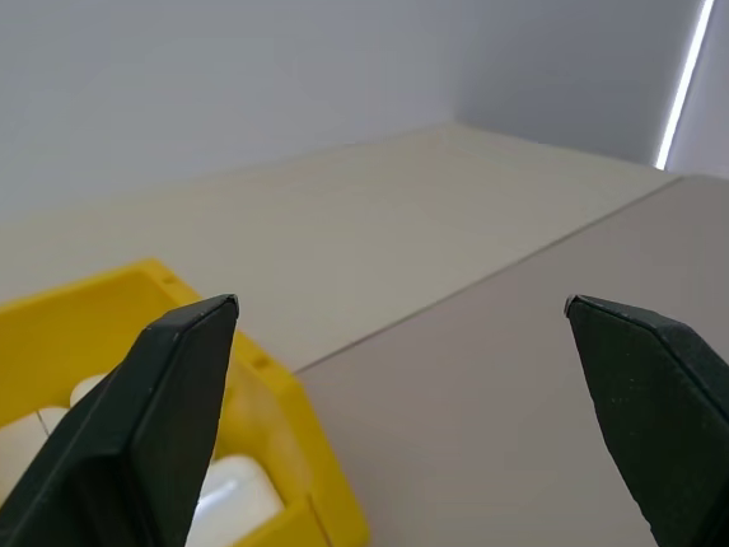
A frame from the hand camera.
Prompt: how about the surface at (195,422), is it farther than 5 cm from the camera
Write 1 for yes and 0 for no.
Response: 1

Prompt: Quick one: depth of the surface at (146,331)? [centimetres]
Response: ~7.7 cm

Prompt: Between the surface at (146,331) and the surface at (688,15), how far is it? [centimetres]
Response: ~133.4 cm

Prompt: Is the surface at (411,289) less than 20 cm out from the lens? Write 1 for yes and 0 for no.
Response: 0

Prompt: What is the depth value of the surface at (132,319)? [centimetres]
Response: ~24.6 cm

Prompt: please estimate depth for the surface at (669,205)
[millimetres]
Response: ~532 mm

